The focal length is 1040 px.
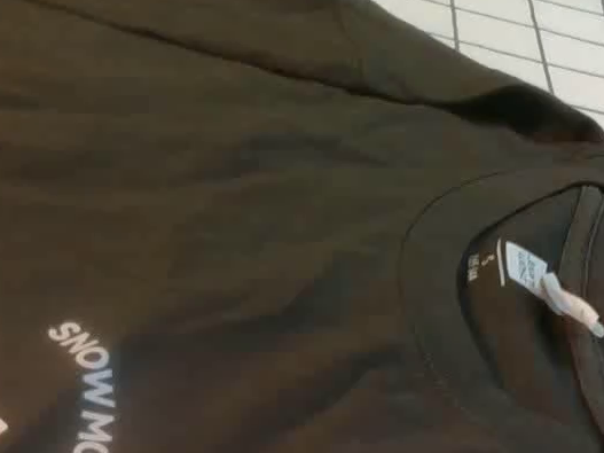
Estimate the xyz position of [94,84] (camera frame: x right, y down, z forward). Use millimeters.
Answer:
(-83, -57, 427)

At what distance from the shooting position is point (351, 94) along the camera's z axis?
0.46 meters

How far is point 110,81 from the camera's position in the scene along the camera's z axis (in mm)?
431

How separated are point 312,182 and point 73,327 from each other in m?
0.12

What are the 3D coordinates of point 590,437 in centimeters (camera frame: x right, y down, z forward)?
(9.2, 6.8, 32.6)

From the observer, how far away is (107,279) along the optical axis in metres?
0.34

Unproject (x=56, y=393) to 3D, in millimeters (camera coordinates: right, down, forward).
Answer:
(-69, 47, 300)

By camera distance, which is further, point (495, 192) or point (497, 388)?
point (495, 192)

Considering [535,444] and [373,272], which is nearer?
[535,444]

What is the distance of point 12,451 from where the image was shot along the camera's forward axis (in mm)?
282

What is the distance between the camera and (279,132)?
424 millimetres

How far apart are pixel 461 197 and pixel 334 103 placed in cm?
7.8

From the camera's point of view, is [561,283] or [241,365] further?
[561,283]

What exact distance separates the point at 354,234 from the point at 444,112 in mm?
101

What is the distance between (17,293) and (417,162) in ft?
0.57

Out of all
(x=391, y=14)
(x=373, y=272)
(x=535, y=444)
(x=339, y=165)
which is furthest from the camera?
(x=391, y=14)

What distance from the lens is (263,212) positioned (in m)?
0.38

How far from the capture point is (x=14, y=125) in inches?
15.44

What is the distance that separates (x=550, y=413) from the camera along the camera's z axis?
33.3 cm

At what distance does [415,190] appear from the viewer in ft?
1.35

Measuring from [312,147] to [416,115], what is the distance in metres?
0.06

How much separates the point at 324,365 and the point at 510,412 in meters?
0.06

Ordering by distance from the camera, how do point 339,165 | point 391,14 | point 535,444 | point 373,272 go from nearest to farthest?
point 535,444 < point 373,272 < point 339,165 < point 391,14
